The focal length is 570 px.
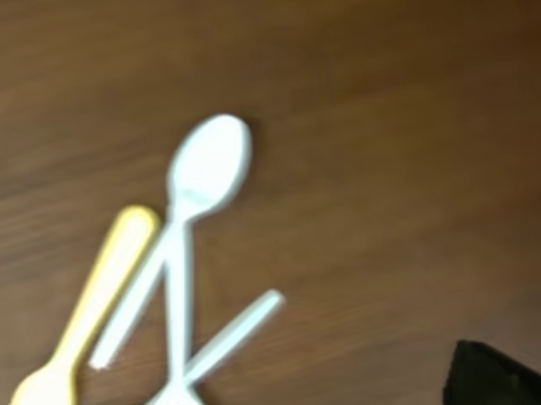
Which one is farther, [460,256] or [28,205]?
[460,256]

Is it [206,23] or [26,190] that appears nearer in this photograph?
[26,190]

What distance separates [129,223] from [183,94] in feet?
0.289

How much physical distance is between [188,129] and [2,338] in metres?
0.171

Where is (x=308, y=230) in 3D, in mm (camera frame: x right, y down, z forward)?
(21, 16, 350)

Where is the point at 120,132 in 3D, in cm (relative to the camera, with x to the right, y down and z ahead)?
(-9.4, -4.4, 34.5)

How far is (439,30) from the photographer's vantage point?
1.219ft

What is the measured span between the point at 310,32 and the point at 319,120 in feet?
0.192

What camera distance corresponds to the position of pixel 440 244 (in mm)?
356

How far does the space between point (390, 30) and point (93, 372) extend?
28.0 centimetres

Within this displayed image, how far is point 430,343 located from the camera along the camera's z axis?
35.0 cm

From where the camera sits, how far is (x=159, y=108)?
0.349 m

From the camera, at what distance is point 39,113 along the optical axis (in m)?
0.341

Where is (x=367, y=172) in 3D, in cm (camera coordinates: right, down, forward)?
(5.7, -1.9, 35.7)

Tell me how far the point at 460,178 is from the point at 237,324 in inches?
6.28

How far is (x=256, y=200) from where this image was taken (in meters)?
0.349

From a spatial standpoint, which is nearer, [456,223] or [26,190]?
[26,190]

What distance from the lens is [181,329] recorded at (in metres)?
0.336

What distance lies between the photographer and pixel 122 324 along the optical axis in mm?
333

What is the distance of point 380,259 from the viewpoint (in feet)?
1.155

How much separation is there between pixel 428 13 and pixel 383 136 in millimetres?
87
